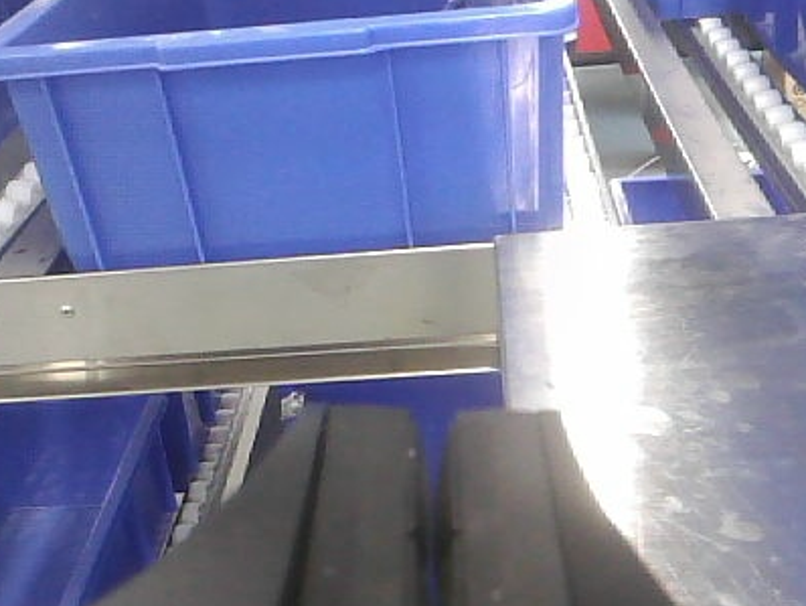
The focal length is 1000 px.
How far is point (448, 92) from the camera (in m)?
0.585
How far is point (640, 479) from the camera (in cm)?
37.1
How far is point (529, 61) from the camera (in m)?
0.576
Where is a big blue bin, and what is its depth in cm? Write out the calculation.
Location: (306, 71)
Endpoints: (13, 95), (562, 51)
Span in pixels = √((562 − 13)² + (95 − 51)²) = 551 px
Real span ≈ 32.1 cm
Distance = focal length × real span / span in pixels = 1000 × 32.1 / 551 = 58.3 cm
